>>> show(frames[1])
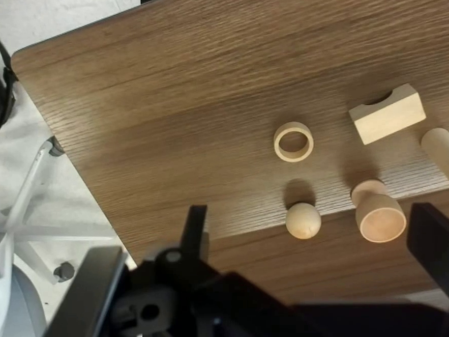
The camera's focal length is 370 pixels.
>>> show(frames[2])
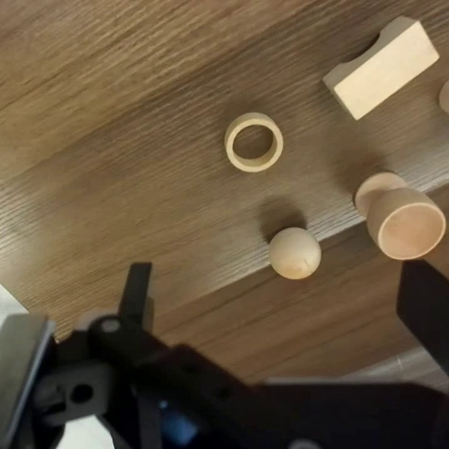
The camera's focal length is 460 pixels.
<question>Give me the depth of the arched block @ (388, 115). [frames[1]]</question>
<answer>0.353 m</answer>
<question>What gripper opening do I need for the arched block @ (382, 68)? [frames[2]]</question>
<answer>0.033 m</answer>
